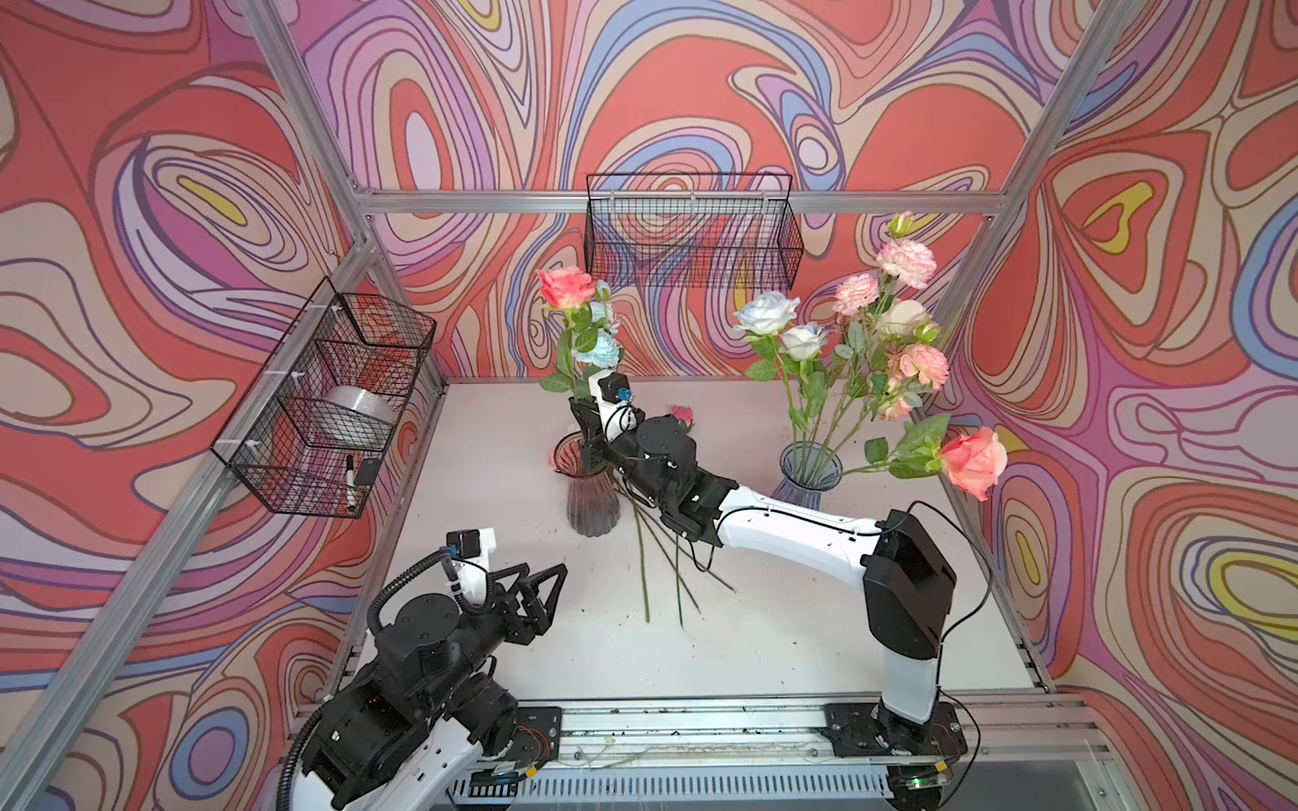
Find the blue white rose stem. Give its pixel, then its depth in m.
(800, 345), 0.744 m
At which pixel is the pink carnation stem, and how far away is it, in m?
(867, 297), 0.699 m
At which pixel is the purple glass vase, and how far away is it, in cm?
(808, 468), 84.5 cm
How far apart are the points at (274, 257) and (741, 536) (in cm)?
78.5
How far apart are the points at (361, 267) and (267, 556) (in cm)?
50.6
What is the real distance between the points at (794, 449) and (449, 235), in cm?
78.2
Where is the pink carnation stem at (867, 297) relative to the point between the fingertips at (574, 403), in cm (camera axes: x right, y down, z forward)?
42.0, -14.9, -4.2
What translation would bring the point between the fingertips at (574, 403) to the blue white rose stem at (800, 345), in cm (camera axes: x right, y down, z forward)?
34.0, -8.7, 0.3
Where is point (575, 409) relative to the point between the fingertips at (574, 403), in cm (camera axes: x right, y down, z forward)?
0.4, 1.0, -1.4
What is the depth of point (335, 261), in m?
0.882
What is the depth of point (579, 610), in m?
0.878
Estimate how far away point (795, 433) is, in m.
0.806
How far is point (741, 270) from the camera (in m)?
1.063
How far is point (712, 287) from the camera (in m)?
1.098
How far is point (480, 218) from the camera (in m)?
0.960
